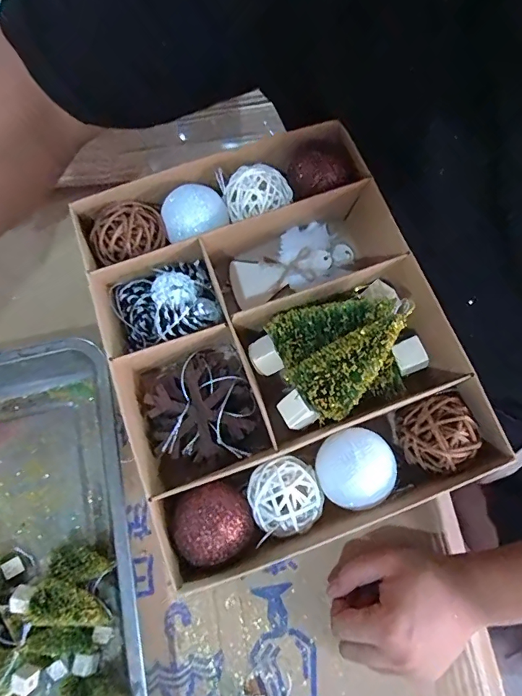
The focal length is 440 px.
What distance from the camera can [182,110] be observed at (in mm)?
323

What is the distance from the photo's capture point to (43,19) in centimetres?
26.5

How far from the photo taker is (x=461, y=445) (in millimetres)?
200

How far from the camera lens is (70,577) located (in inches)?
14.75

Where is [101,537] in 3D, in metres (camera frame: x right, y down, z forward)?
(-0.152, 0.181, 0.421)

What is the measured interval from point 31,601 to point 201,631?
148mm

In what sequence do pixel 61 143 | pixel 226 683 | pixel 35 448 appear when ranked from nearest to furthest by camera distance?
1. pixel 61 143
2. pixel 226 683
3. pixel 35 448

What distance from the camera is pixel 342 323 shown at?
0.702 feet

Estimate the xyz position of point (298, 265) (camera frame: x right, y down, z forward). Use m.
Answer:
(0.022, -0.049, 0.259)

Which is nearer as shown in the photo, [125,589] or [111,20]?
[111,20]

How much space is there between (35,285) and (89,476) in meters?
0.23

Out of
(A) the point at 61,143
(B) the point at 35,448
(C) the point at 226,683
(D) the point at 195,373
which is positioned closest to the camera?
(D) the point at 195,373

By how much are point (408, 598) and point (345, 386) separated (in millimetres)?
238

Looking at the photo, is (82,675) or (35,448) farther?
(35,448)

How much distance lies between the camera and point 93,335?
49.0 cm

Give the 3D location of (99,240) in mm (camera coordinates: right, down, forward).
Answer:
(-88, -59, 242)

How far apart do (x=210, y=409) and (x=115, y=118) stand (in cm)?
22.7

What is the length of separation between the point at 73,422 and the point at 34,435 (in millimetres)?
42

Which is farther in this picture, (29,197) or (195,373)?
(29,197)

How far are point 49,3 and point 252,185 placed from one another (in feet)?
0.53

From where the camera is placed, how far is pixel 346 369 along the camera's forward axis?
20.1 cm

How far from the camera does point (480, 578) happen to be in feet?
1.10

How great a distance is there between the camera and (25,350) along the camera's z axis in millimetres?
426
